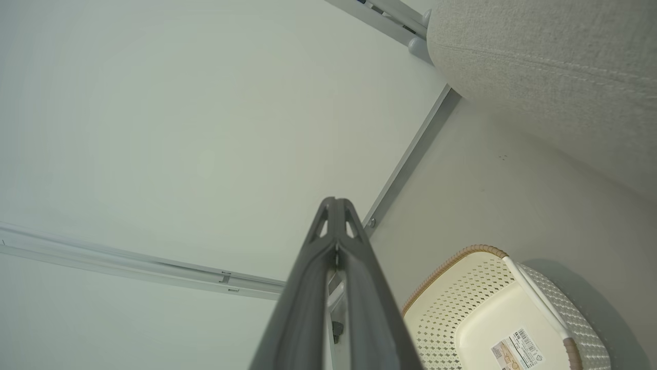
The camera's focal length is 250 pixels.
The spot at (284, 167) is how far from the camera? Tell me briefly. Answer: About 77.6 cm from the camera.
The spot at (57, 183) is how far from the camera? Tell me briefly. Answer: About 68.1 cm from the camera.
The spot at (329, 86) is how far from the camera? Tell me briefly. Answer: About 65.9 cm from the camera.
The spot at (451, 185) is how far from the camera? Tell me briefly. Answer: About 68.4 cm from the camera.
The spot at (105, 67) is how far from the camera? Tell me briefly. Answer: About 57.9 cm from the camera.
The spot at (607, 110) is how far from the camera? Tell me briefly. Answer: About 16.7 cm from the camera.
